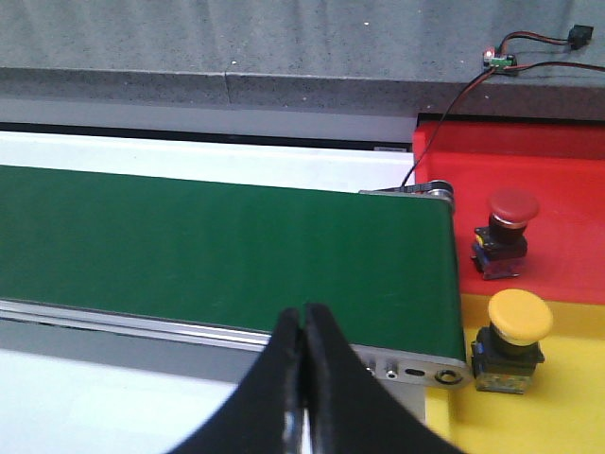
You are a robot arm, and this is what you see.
<question>Which object, the spot at (30, 215) or the spot at (558, 59), has more distance to the camera? Reply in plain English.</question>
<answer>The more distant is the spot at (558, 59).</answer>
<question>From where this photo was taken, how far away is the spot at (451, 193)? (Unit: centimeters) Round it. Reply in plain English.</question>
<answer>Looks like 40 centimeters.</answer>
<question>How far back from the lens is the spot at (104, 25)? (Unit: centimeters) Round it. Reply in plain English.</question>
<answer>About 67 centimeters.</answer>
<question>Guess how far the spot at (164, 291) is from the lens. (Unit: centimeters) Round it. Reply in plain English.</question>
<answer>Around 33 centimeters.</answer>
<question>Please report the distance between the lens and the spot at (182, 392). (Unit: centimeters) Round it. Reply in plain English.</question>
<answer>About 35 centimeters from the camera.</answer>
<question>Quick one: depth of the spot at (251, 308)? (Unit: centimeters) Round it. Reply in plain English.</question>
<answer>Maybe 31 centimeters.</answer>
